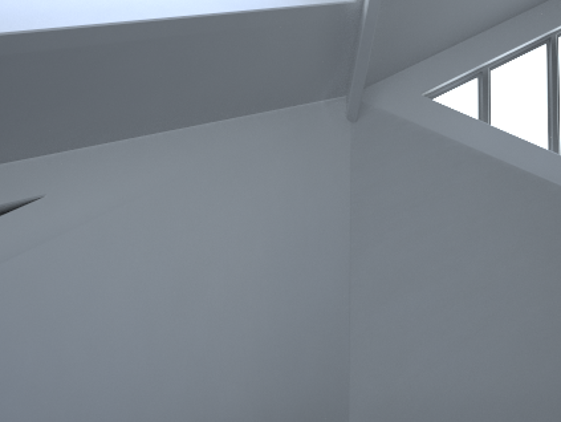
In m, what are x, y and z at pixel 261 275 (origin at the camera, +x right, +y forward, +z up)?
(-0.26, 17.41, -0.94)

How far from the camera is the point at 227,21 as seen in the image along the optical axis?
15619 mm

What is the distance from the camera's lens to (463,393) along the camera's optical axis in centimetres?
1898

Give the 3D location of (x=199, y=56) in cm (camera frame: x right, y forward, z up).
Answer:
(-104, 1572, 203)

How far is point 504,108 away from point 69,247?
28.8 feet

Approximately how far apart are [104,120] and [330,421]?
617cm

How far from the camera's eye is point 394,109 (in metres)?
19.4

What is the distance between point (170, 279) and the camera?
52.6 feet

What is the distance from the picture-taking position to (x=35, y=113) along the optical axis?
14254 mm

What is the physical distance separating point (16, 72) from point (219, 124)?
412cm

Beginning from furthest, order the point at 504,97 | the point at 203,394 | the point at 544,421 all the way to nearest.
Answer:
the point at 504,97, the point at 544,421, the point at 203,394

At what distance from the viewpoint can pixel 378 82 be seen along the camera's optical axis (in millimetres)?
19473

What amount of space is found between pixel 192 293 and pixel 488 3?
7127 millimetres

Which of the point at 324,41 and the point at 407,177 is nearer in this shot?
the point at 324,41

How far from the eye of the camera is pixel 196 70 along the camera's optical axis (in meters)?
15.9

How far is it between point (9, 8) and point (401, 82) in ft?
25.7

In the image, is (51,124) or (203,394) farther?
(203,394)

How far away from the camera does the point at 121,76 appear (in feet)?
48.8

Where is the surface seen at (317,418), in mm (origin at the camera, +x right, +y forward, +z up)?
(575, 18136, -3184)

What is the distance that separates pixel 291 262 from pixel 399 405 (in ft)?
10.1

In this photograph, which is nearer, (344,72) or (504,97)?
(344,72)

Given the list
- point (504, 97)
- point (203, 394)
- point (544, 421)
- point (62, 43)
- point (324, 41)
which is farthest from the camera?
point (504, 97)

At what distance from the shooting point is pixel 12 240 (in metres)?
14.3
